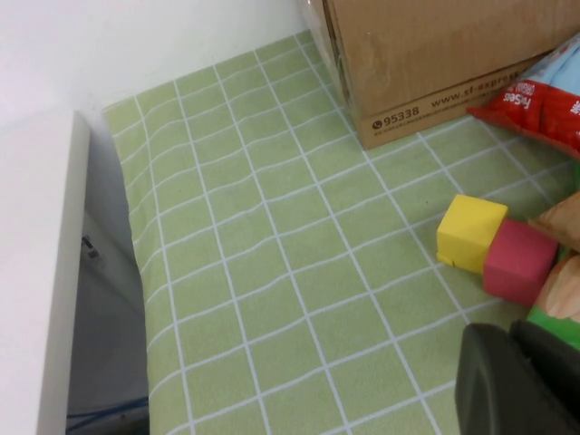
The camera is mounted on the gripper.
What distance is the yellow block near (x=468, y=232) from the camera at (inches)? 14.2
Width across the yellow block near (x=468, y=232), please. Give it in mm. 36
